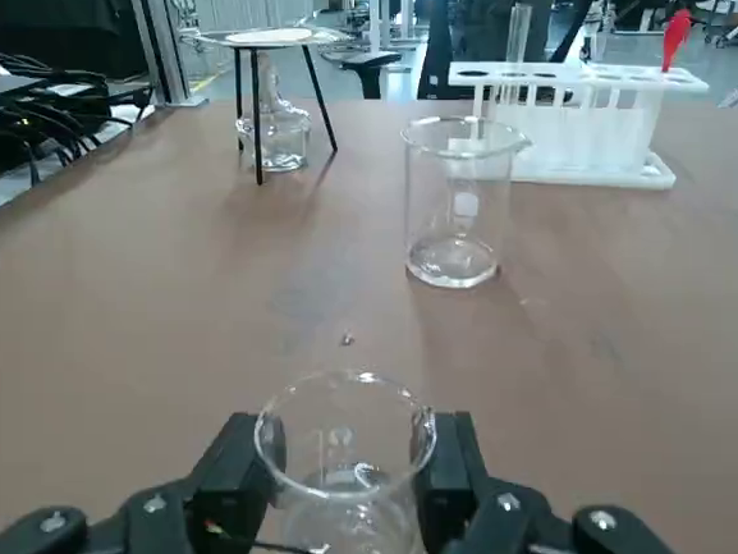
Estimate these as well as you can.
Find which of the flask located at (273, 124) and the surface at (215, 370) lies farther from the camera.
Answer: The flask located at (273, 124) is more distant.
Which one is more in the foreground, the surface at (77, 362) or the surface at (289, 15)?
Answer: Going with the surface at (77, 362).
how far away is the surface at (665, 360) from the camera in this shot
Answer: I'd say 27.8 cm.
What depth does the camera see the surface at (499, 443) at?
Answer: 23.6 cm.
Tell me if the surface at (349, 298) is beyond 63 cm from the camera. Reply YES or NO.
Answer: NO
